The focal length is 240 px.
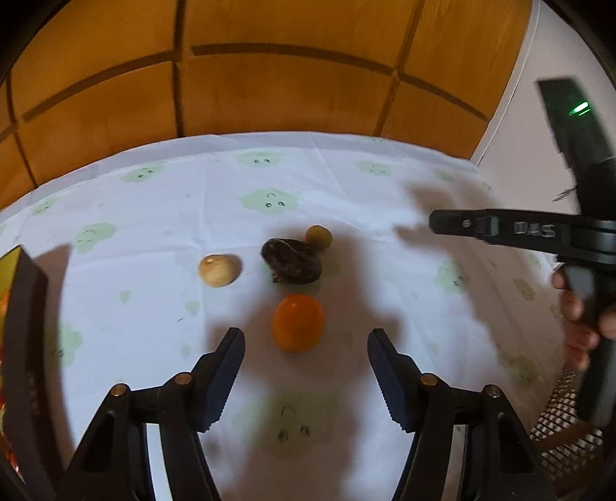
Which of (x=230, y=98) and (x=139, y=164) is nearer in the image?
(x=139, y=164)

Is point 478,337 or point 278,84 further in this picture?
point 278,84

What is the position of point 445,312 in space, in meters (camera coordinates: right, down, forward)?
(0.139, 0.044, 0.204)

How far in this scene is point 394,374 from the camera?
0.079 m

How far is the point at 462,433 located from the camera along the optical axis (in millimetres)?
130

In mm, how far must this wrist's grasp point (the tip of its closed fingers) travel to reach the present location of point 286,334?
18

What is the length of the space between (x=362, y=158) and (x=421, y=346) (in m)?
0.306

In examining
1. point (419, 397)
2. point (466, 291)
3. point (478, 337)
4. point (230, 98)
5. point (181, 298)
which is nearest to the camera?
point (419, 397)

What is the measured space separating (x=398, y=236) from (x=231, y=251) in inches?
7.16

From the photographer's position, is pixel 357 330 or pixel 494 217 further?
pixel 357 330

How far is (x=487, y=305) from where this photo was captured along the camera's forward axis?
22.0cm

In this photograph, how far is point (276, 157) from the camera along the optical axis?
0.307 metres

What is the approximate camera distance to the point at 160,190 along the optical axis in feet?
0.752

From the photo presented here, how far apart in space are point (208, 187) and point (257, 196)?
0.198 feet

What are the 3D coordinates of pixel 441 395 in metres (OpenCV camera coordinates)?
(0.046, 0.043, 0.063)

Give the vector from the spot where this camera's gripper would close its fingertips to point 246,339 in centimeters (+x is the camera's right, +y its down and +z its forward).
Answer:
(-4.2, 1.6, 2.8)

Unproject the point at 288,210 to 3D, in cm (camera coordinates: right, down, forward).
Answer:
(-1.9, -6.2, 24.7)

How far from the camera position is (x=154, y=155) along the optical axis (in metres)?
0.271

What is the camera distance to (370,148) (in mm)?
387

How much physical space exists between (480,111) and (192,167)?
691mm

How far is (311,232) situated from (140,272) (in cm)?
15.8

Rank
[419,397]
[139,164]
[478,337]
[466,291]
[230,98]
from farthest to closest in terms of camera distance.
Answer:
[230,98]
[139,164]
[466,291]
[478,337]
[419,397]

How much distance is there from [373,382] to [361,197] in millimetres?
220

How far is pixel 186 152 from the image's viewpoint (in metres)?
0.284

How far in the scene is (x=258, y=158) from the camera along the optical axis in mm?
297

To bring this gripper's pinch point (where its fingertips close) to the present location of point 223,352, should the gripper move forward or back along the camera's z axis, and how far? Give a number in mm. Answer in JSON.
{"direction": "back", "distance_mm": 40}

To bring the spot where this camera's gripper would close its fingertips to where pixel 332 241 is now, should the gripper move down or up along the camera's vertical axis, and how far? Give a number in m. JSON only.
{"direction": "up", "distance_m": 0.062}
